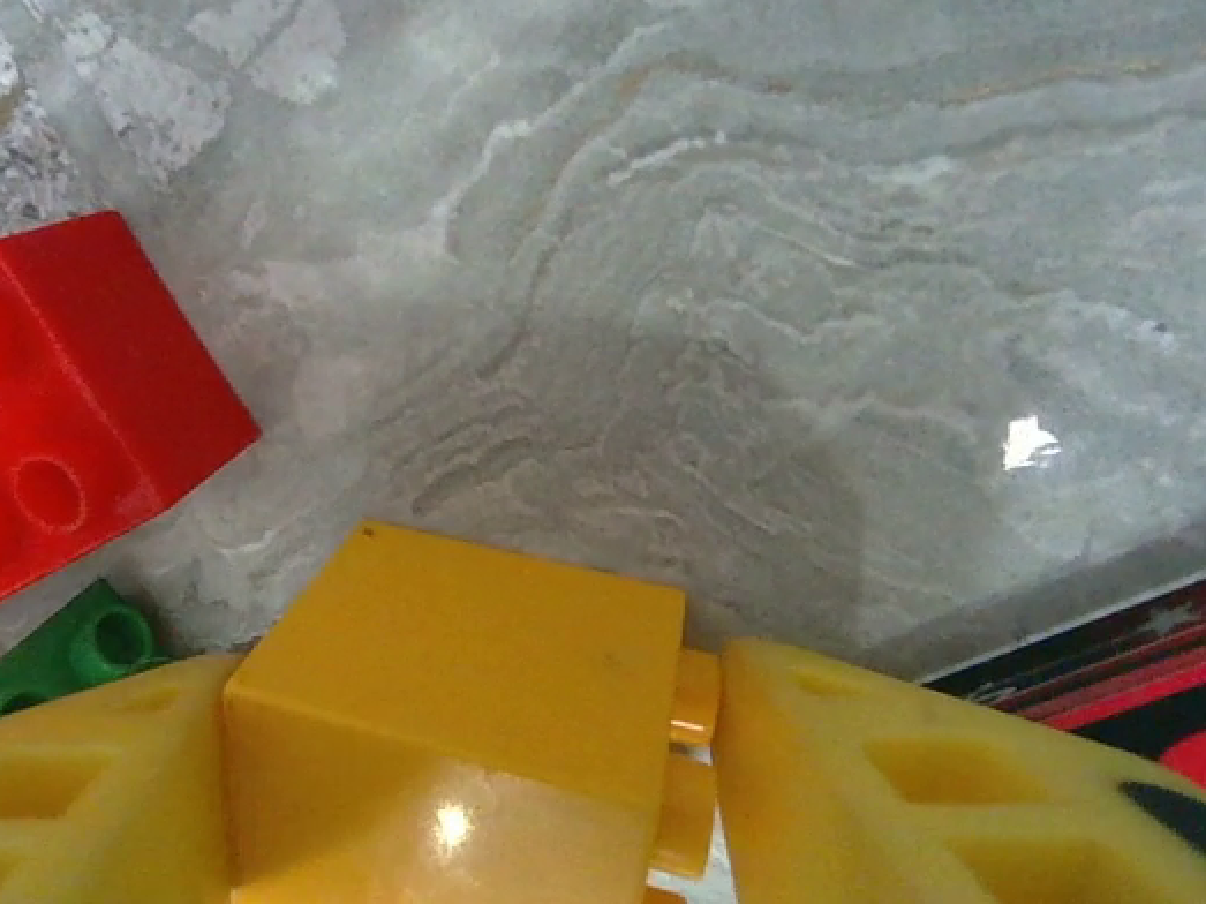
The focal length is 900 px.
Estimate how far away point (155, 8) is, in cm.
9.4
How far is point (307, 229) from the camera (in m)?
0.097
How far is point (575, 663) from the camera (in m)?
0.084
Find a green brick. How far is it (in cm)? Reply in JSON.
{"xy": [95, 639], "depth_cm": 11.2}
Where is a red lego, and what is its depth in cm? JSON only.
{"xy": [44, 402], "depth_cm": 9.1}
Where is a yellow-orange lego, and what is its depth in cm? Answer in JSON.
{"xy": [460, 718], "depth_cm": 7.7}
